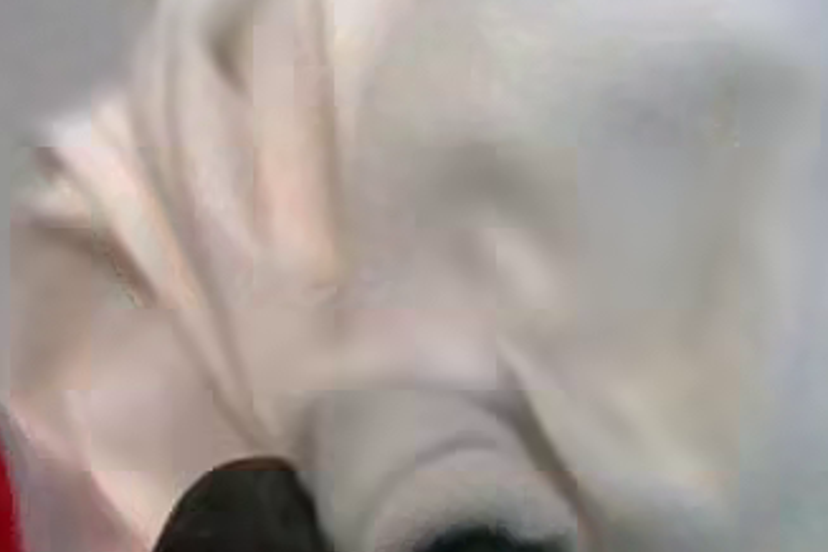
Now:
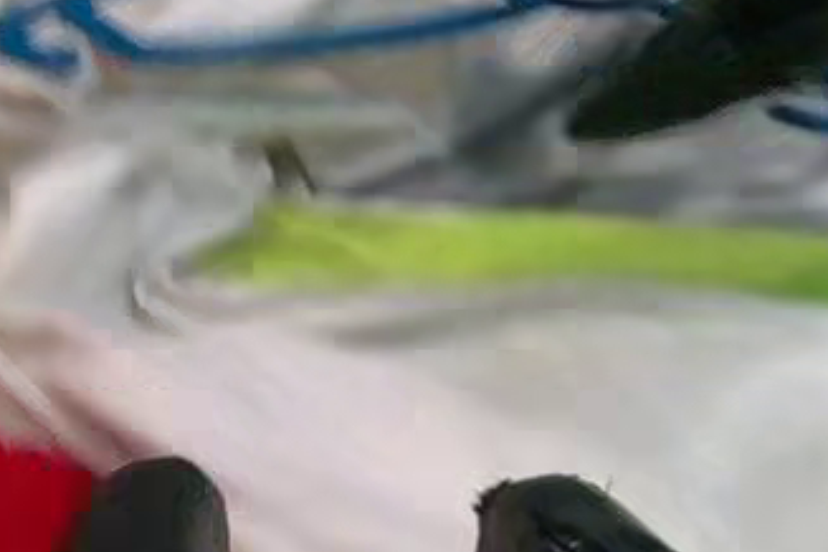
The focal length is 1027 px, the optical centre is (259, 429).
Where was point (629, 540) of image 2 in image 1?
on the gripper
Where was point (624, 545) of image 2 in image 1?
on the gripper
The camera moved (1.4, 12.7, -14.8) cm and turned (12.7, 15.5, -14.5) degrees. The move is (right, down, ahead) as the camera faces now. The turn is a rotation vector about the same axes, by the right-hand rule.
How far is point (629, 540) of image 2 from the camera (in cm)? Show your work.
In image 1: it moves with the camera, so can't triangulate
Estimated depth ~ 7.8 cm
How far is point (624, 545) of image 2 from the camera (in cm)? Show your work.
In image 1: it moves with the camera, so can't triangulate
Estimated depth ~ 7.8 cm
